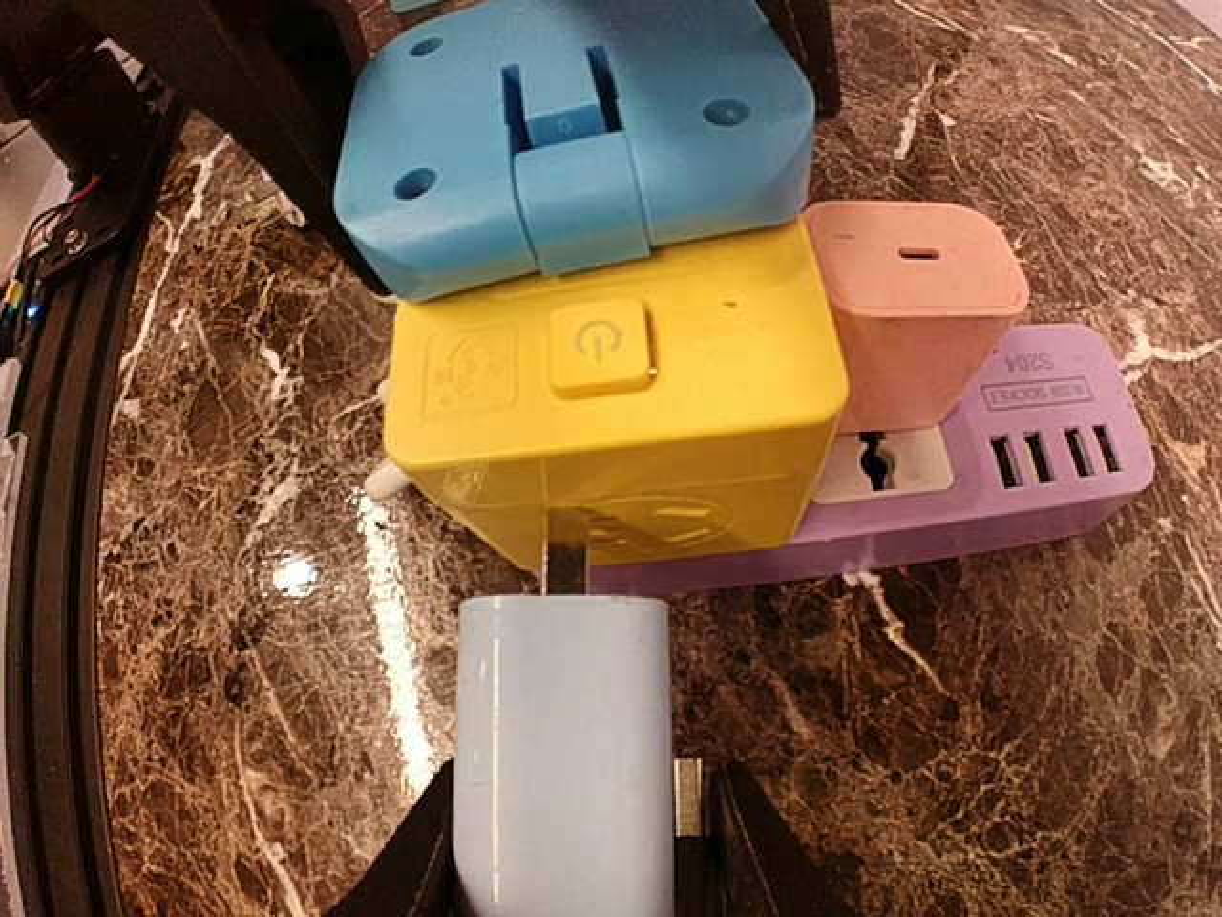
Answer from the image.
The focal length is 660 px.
Input: Which way, right or left, would the yellow adapter travel in the picture if someone kicked it straight at the purple power strip?
Output: Right
Input: From the viewpoint of someone looking back toward the camera, is the purple power strip right of the yellow adapter?
Output: No
Input: If the camera may only move in a straight line, which of the purple power strip or the yellow adapter is the longer trip to bump?
Output: The purple power strip
